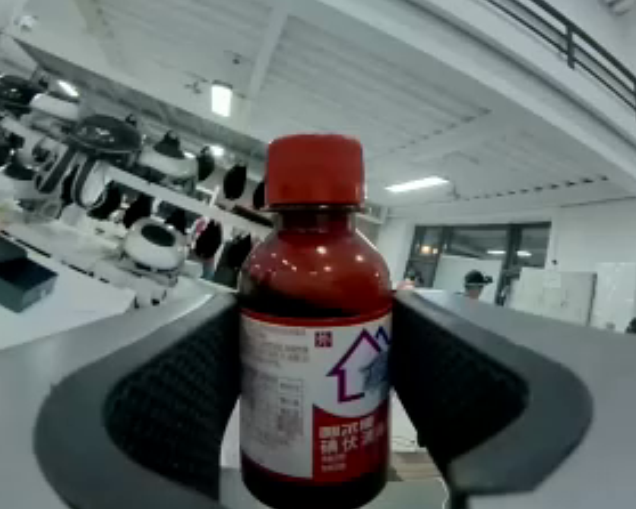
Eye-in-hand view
How far from the camera would you say the small bottle at (318, 329) is in m? Around 0.11 m.
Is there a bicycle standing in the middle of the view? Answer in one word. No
Guess how far the point at (438, 272) is from the lens. Use m. Around 5.76 m.
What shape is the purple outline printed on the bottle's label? It is shaped like a house with a pointed roof.
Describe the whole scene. A gripper with dark, textured pads holds a capped bottle with a printed label in the foreground. Behind it is a bright indoor room with a white ceiling and ceiling lights, and white and black equipment on the left. On the right, a person in a dark cap is partly visible near dark-framed windows.
